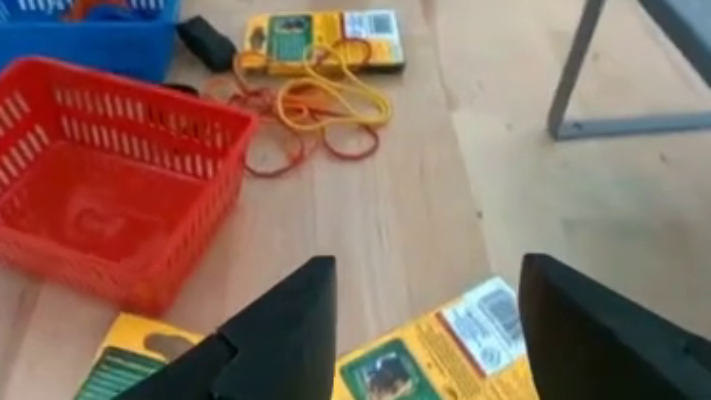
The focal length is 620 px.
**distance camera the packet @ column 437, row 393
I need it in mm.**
It's 275 mm away.

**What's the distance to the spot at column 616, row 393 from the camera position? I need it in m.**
About 0.07 m.

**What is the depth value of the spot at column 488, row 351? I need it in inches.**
I'd say 11 in.

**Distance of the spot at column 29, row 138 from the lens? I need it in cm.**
Roughly 36 cm.

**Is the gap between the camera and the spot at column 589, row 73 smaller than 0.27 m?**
No.

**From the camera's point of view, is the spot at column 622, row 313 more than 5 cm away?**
Yes.

